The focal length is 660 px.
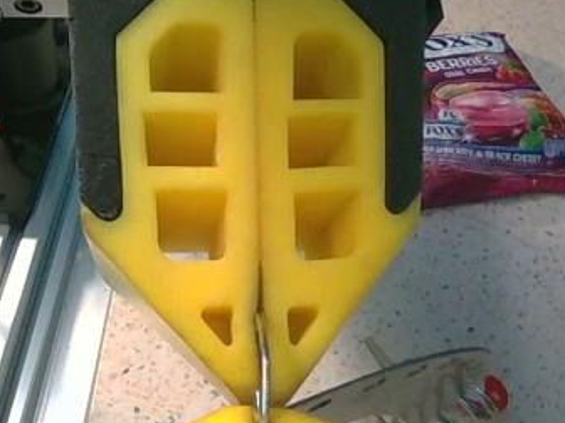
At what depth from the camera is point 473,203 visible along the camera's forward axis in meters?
0.419

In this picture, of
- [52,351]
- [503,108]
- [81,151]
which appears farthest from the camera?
[503,108]

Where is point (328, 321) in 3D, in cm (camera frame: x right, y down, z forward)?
(0.7, 1.6, 9.9)

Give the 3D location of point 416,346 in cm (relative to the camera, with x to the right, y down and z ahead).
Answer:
(6.9, 7.0, 34.7)

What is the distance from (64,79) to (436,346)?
0.900ft

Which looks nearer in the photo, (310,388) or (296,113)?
(296,113)

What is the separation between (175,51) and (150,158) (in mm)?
16

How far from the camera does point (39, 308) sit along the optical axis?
1.087 ft

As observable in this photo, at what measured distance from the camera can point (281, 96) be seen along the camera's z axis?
0.095m

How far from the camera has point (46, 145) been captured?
386 mm

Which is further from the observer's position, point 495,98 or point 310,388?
point 495,98

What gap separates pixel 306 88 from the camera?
0.106 m

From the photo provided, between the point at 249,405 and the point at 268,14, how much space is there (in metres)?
0.057

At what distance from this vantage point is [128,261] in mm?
92

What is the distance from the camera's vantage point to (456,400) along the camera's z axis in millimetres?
330

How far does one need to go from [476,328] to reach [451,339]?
0.058 ft

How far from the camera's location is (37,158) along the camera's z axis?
37.8 cm

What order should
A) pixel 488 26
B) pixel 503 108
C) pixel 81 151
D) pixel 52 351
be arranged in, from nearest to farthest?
pixel 81 151 < pixel 52 351 < pixel 503 108 < pixel 488 26

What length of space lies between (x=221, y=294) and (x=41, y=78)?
0.325 m

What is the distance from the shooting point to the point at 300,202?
99 millimetres

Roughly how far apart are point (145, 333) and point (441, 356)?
150mm

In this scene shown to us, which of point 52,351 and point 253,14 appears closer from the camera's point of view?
point 253,14

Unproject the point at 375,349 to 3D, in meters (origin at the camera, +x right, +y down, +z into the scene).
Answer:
(0.047, 0.071, 0.341)
